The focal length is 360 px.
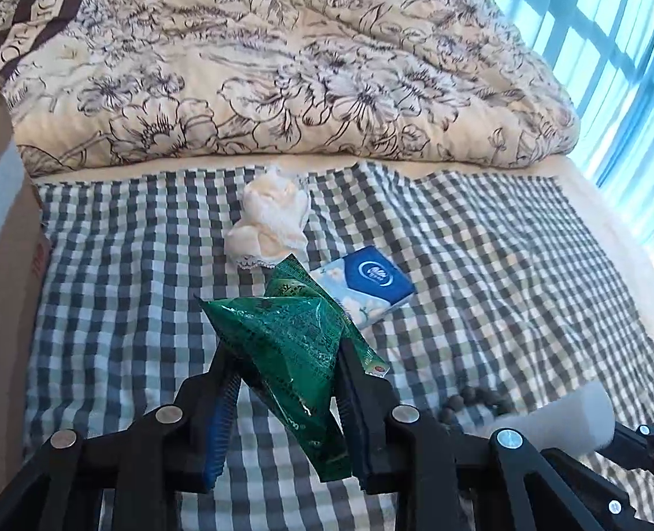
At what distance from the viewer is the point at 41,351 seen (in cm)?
17.2

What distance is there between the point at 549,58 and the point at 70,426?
6.135 ft

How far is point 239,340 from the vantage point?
0.104 meters

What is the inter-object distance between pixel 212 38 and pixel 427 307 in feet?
1.350

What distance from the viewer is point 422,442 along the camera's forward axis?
0.234 ft

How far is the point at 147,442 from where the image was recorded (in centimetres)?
6.5

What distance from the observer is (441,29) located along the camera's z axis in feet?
1.532

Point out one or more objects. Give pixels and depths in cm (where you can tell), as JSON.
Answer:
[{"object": "white cylinder", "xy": [564, 417]}, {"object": "wadded cream cloth", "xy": [270, 221], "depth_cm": 24.2}, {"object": "flowered quilt", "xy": [270, 53], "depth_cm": 35.8}, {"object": "crumpled green foil packet", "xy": [293, 354], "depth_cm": 10.3}, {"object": "blue tissue pack", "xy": [365, 284], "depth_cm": 24.2}, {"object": "checked cloth", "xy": [501, 267], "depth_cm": 31.5}]

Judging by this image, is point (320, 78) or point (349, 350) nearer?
point (349, 350)

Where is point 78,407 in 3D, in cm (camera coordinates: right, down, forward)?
(-14.2, 8.5, 15.9)

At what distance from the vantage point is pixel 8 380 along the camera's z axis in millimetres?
122

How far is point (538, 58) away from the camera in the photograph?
515mm

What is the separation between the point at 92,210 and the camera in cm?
26.0

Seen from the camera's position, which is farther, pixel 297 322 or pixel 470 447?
pixel 297 322

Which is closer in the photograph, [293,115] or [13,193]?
[13,193]

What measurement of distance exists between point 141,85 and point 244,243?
0.221 m

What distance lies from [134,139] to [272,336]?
0.939ft

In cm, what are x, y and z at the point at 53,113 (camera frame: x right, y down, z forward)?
(-26.7, -15.3, 25.2)
